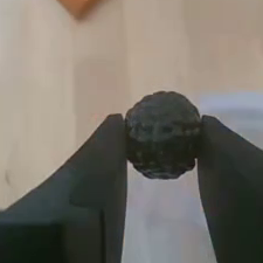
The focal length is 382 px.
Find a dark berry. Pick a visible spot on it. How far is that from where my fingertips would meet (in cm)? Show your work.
Where the fingertips would meet: pixel (162, 144), depth ≈ 10.9 cm
Dark berry: pixel (163, 136), depth ≈ 9.8 cm
Ahead = object depth − fingertip depth = 9.8 − 10.9 = -1.1 cm
Right of the fingertips ≈ -0.1 cm
Down from the fingertips ≈ -0.4 cm
Distance = √(ahead² + right² + down²) = √((-1.1)² + (-0.1)² + (-0.4)²) = 1.2 cm
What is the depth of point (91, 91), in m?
0.29
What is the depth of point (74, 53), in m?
0.31
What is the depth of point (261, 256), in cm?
6.6
